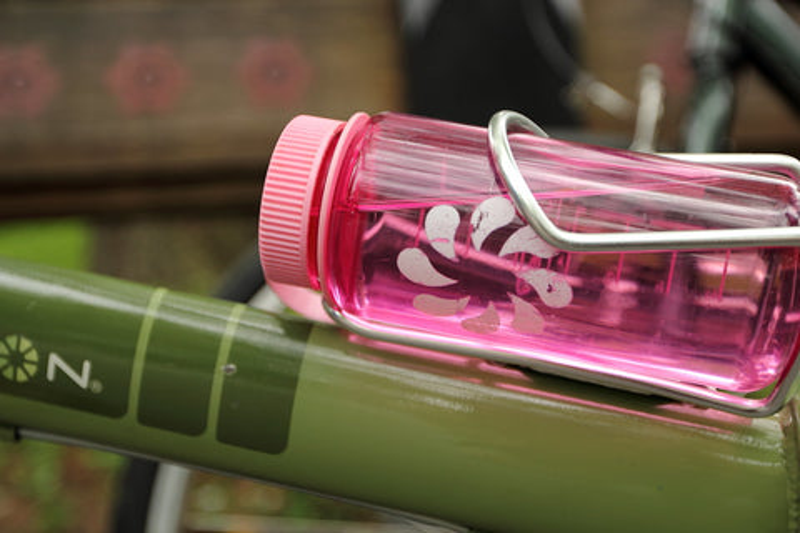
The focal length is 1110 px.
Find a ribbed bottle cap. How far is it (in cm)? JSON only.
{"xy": [292, 197], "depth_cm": 38.3}
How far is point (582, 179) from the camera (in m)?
0.398
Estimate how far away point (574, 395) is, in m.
0.392
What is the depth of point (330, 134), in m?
0.393
